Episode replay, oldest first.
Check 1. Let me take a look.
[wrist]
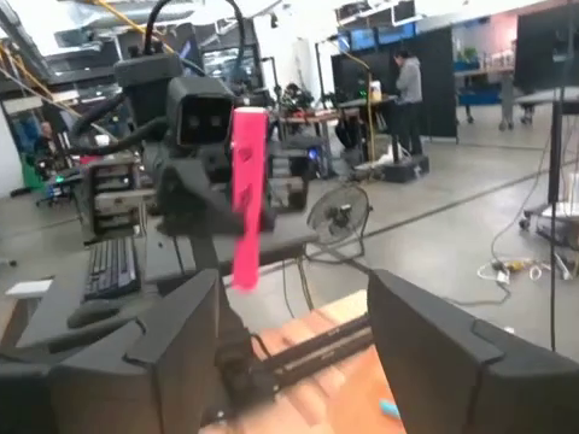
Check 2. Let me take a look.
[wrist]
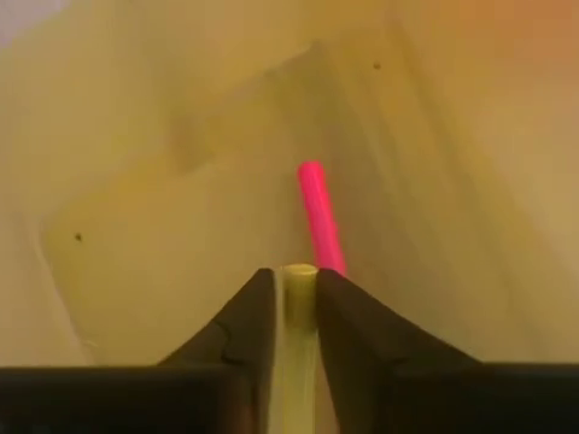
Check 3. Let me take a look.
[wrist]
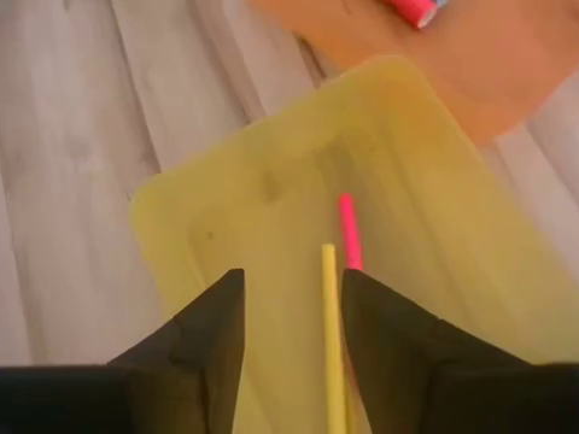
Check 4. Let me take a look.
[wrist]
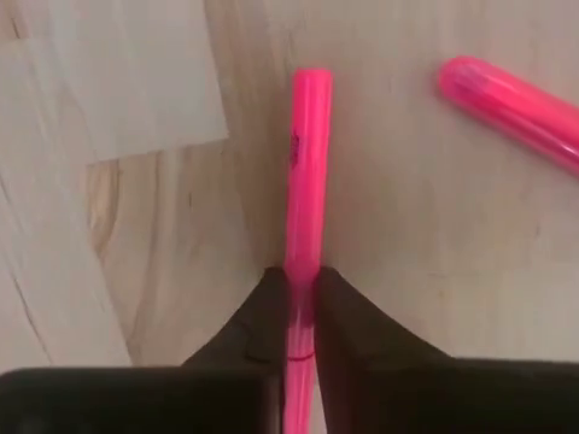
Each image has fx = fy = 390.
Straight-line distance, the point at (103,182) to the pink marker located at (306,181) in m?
0.06 metres
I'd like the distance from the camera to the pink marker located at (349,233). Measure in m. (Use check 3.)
0.27 metres
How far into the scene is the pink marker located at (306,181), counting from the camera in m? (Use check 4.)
0.10 metres
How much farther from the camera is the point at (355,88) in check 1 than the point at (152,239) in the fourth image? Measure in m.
5.23 metres
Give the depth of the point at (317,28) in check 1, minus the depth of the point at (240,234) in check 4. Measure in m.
5.53 metres
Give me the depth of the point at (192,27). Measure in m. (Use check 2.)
0.15 metres
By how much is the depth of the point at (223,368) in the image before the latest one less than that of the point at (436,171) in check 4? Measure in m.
0.03 metres
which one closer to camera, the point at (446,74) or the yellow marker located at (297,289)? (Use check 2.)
the yellow marker located at (297,289)
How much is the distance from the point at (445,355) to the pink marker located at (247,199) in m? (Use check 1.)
0.19 metres
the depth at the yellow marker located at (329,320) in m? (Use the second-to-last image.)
0.26 metres
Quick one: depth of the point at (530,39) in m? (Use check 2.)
0.14 metres
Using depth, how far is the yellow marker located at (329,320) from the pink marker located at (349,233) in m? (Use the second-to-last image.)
0.06 metres
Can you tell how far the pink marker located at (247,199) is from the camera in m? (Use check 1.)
0.25 metres
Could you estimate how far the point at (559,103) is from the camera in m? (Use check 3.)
0.28 metres
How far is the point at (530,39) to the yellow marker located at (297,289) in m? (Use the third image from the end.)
0.12 metres
